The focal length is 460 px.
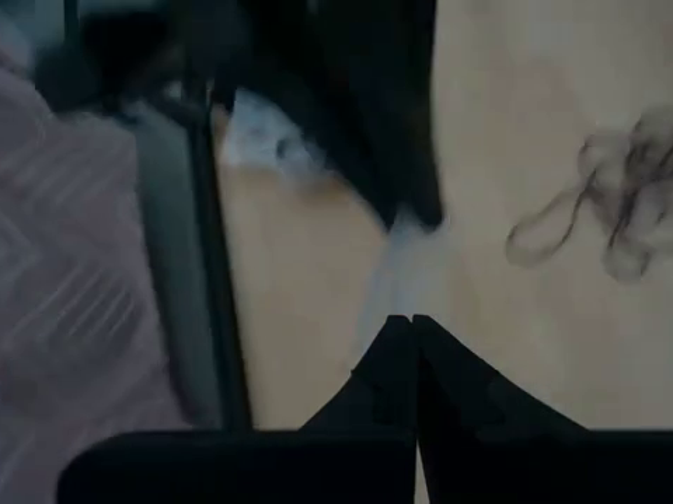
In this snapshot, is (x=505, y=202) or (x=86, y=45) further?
(x=505, y=202)

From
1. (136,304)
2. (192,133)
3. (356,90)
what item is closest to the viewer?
(356,90)

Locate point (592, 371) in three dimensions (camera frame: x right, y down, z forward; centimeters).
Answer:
(18.1, 8.5, 30.4)

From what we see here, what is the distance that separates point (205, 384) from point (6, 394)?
0.443 m

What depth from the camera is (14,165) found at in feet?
3.286

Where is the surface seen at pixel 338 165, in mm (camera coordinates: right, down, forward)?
(1, -26, 136)

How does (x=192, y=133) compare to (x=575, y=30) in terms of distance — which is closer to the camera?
(x=575, y=30)

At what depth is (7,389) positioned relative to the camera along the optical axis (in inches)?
33.16

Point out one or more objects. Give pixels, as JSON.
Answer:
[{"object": "clear bag", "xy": [400, 303]}]

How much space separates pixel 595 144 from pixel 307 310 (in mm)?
274

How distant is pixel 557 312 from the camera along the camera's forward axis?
32.2cm

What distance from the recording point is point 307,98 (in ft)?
0.410

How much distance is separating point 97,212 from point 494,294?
3.612ft

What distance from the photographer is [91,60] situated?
0.134 metres

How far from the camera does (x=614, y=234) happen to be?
320mm

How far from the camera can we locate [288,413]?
38.7 centimetres

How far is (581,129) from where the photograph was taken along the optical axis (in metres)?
0.349

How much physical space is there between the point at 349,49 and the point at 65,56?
83mm
